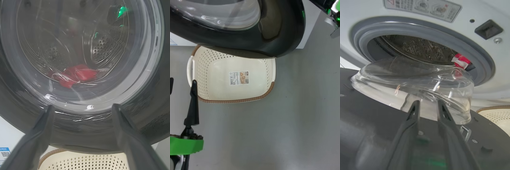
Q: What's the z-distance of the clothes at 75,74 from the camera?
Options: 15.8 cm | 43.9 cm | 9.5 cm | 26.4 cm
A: 43.9 cm
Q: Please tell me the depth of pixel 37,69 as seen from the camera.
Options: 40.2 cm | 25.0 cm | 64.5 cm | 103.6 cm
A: 40.2 cm
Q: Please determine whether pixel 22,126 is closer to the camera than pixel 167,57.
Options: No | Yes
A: No
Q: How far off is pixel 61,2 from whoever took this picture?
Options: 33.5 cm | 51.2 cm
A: 33.5 cm
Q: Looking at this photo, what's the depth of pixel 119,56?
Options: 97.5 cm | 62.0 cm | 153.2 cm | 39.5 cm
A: 39.5 cm
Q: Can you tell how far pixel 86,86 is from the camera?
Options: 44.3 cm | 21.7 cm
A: 44.3 cm
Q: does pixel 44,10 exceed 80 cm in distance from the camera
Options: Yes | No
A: No
